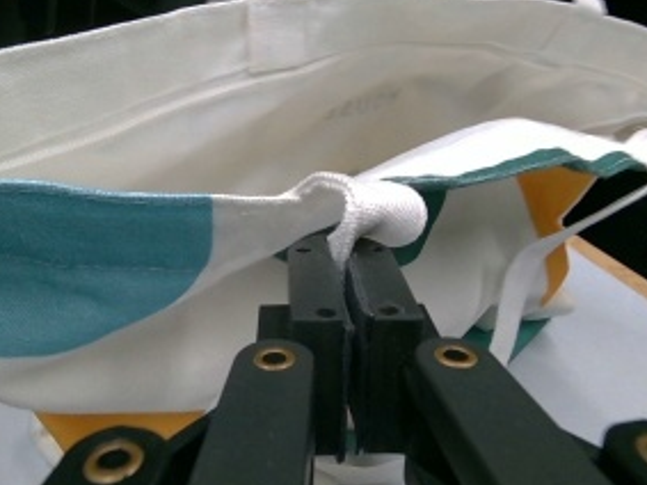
<question>Is the camera more than 100 cm away from pixel (627, 312)? Answer in JSON.</question>
<answer>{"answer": false}</answer>
<question>Which one is more distant from the lens: pixel (588, 289) or pixel (218, 261)? Answer in JSON.</question>
<answer>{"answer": "pixel (588, 289)"}</answer>
<question>Measure how far pixel (627, 312) and pixel (218, 261) are from each other. In centimetres, please. Answer in JSON.</question>
<answer>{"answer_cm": 42.5}</answer>
<question>How far is it from pixel (44, 268) over to pixel (588, 257) (centimetres)? Answer in JSON.</question>
<answer>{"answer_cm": 53.3}</answer>
<question>Depth reading at pixel (350, 344) (centimetres)? Answer in JSON.</question>
<answer>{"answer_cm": 8.4}</answer>
<question>which is deeper pixel (44, 268) or pixel (588, 257)
Answer in JSON.</question>
<answer>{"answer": "pixel (588, 257)"}</answer>
<question>How far does pixel (120, 252) sit from pixel (350, 344) (centimetres)? Answer in JSON.</question>
<answer>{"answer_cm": 5.1}</answer>
